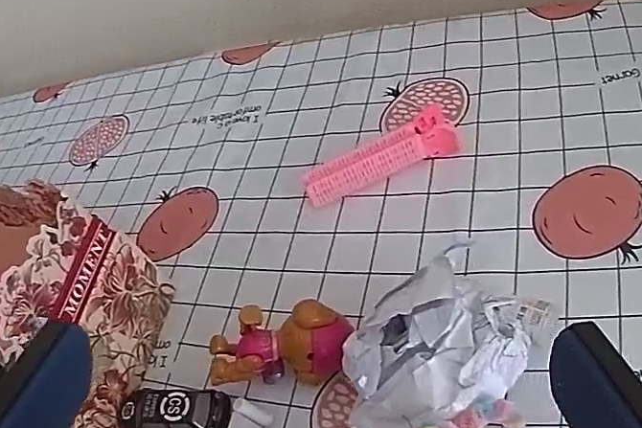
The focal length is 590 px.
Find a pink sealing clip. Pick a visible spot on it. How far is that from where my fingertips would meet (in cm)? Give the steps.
Where the fingertips would meet: pixel (321, 318), depth: about 12.9 cm
Pink sealing clip: pixel (424, 135), depth: about 37.3 cm
Ahead = object depth - fingertip depth = 37.3 - 12.9 = 24.4 cm
Right of the fingertips: about 6.8 cm
Down from the fingertips: about -5.0 cm
Straight-line distance = sqrt(ahead^2 + right^2 + down^2) = sqrt(24.4^2 + 6.8^2 + (-5.0)^2) = 25.8 cm
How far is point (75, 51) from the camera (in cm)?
72.2
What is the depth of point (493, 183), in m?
0.356
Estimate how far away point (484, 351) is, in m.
0.227
